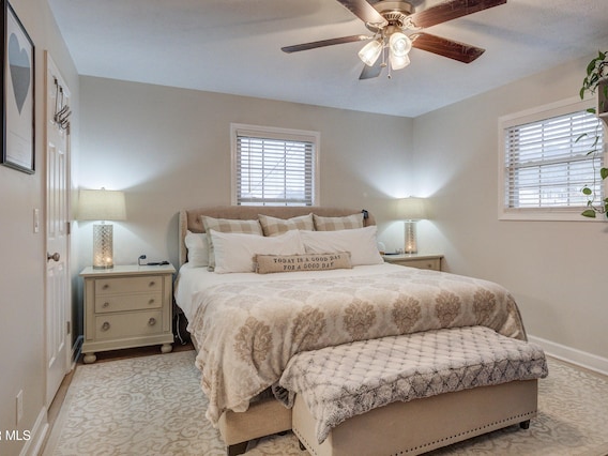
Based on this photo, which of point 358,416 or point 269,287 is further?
point 269,287

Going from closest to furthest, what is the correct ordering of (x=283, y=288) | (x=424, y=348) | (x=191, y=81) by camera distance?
(x=424, y=348)
(x=283, y=288)
(x=191, y=81)

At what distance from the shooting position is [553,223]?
133 inches

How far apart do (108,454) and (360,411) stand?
4.32ft

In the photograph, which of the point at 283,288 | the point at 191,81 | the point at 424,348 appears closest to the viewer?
the point at 424,348

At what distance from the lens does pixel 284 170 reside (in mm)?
4523

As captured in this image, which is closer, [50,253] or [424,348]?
[424,348]

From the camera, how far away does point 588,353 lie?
309 cm

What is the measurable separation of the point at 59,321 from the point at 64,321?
0.21m

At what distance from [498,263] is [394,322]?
2197 mm

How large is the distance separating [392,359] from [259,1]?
2.20 meters

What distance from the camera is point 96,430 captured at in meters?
2.23

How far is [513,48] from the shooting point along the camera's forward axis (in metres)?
2.97

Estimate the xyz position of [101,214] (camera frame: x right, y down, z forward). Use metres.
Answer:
(-1.76, -0.12, 3.47)

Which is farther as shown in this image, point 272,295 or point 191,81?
point 191,81

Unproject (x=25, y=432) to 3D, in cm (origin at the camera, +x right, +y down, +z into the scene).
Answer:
(-128, 94, 184)

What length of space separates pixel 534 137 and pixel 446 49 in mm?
1771

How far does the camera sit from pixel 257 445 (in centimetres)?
208

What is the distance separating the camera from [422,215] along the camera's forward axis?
475cm

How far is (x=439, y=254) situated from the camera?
466cm

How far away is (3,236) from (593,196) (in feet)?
12.6

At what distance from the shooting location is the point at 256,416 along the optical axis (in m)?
2.03

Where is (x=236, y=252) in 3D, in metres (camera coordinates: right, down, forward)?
(-0.57, 0.20, 3.32)
